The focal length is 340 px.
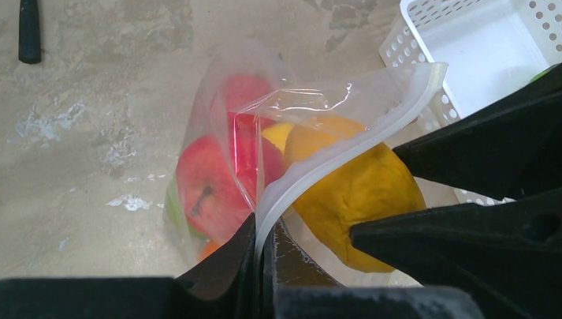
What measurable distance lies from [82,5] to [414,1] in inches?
13.41

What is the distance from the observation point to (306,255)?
0.094 metres

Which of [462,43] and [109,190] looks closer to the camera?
[109,190]

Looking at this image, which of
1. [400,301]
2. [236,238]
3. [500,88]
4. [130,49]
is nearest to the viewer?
[400,301]

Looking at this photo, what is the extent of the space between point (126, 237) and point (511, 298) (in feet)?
1.035

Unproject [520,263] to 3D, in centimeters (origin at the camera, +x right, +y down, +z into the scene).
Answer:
(7.1, 3.1, 9.9)

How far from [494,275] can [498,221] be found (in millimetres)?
25

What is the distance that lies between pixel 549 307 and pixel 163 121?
33.2 cm

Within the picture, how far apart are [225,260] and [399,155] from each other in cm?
11.3

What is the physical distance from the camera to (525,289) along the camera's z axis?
10.3cm

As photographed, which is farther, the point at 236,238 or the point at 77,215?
the point at 77,215

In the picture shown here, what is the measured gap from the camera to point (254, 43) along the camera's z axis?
1.228 ft

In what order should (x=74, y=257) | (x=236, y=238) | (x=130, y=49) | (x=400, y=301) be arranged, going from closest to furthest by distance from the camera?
(x=400, y=301) → (x=236, y=238) → (x=74, y=257) → (x=130, y=49)

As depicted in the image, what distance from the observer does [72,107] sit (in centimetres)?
34.3

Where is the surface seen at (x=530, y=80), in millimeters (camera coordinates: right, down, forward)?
(297, -94, 396)

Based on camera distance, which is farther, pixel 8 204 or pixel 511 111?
pixel 8 204

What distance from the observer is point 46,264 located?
1.037ft

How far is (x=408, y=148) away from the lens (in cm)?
16.4

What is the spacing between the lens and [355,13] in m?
0.393

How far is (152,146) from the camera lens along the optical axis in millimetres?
344

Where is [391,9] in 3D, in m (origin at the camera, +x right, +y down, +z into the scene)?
(0.131, -0.177, 0.398)

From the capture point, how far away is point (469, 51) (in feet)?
1.299

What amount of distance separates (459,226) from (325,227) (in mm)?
65
